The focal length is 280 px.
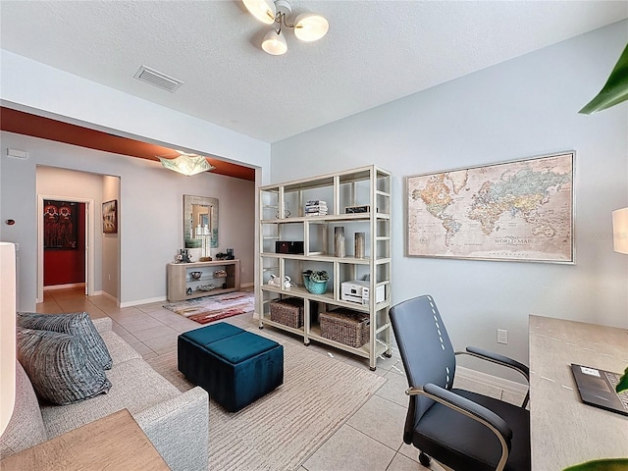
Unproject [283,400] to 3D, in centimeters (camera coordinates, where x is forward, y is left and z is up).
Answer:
(222, 24, -131)

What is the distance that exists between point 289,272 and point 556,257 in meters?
2.90

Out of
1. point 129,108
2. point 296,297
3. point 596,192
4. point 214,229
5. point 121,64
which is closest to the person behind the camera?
point 596,192

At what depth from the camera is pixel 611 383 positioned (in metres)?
1.12

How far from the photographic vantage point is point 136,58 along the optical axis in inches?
90.0

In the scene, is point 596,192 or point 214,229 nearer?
point 596,192

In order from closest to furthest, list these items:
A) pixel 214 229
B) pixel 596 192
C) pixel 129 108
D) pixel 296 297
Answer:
pixel 596 192 < pixel 129 108 < pixel 296 297 < pixel 214 229

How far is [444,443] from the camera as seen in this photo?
123 centimetres

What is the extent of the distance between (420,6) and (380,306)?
2.40m

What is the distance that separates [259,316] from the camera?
386 cm

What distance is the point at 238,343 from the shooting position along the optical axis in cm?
231

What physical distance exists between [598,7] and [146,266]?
6397mm

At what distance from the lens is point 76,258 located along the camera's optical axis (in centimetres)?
700

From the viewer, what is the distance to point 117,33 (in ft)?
6.64

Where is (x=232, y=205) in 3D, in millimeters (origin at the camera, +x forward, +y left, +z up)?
(6703, 1957, 715)

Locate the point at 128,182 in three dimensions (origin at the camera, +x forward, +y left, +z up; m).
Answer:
(5.04, 3.34, 0.96)

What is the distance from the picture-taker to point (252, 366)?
2113 mm

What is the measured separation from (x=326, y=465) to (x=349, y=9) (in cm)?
279

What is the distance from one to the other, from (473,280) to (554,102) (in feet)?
4.94

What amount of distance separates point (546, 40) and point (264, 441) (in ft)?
11.4

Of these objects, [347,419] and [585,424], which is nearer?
[585,424]

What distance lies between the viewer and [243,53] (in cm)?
223
